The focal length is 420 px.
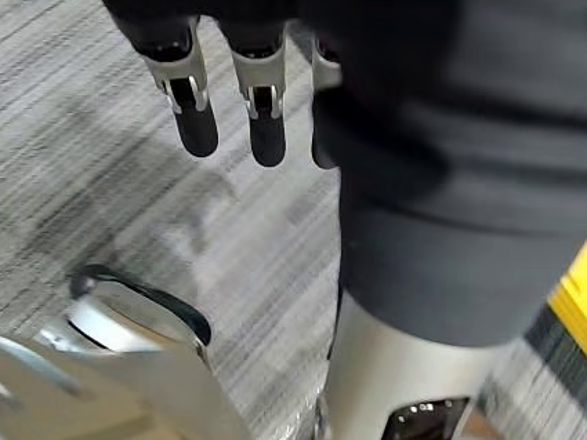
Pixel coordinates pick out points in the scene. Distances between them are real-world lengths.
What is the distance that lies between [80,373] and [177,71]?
0.109 metres

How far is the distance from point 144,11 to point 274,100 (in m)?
0.079

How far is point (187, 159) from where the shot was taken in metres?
0.581

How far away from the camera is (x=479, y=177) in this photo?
0.063 m

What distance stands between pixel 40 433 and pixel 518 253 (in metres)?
0.122

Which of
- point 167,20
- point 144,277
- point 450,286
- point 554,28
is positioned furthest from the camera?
point 144,277

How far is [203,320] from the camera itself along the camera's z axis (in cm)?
55.2

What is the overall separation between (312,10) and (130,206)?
0.523 m

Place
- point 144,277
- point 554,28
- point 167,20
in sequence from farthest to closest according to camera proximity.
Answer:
point 144,277 → point 167,20 → point 554,28

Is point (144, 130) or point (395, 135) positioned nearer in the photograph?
point (395, 135)

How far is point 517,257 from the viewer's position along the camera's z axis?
0.225ft

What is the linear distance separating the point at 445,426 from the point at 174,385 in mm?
139

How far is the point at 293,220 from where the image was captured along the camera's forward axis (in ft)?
2.009

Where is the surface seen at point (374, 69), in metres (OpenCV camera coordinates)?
(0.013, -0.023, 0.066)

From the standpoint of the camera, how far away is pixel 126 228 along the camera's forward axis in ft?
1.790

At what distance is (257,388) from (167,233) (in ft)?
0.792

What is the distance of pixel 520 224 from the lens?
0.214ft

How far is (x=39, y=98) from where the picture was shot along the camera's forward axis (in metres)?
0.548

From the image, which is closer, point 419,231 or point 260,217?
point 419,231

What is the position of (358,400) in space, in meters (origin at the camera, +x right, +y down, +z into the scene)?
(0.016, 0.045, 0.100)

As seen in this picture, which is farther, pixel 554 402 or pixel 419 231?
pixel 554 402

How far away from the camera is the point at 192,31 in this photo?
5.18 inches

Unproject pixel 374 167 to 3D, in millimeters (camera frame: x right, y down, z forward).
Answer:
(14, -9, 71)
